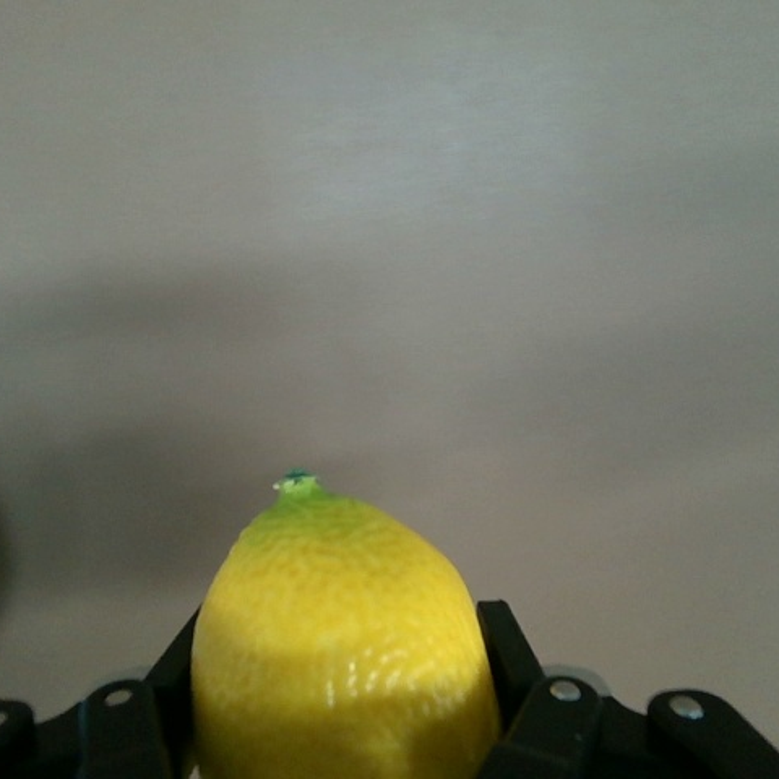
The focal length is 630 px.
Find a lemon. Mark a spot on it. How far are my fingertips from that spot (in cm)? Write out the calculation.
Where the fingertips would meet: at (357, 620), depth ≈ 16.4 cm
Lemon: at (341, 664), depth ≈ 9.8 cm
Forward = object depth − fingertip depth = 9.8 − 16.4 = -6.6 cm
Right of the fingertips ≈ 0.2 cm
Down from the fingertips ≈ -1.7 cm
Straight-line distance = √(forward² + right² + down²) = √((-6.6)² + 0.2² + (-1.7)²) = 6.8 cm
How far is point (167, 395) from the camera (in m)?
0.282
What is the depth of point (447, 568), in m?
0.121
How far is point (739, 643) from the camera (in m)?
0.374
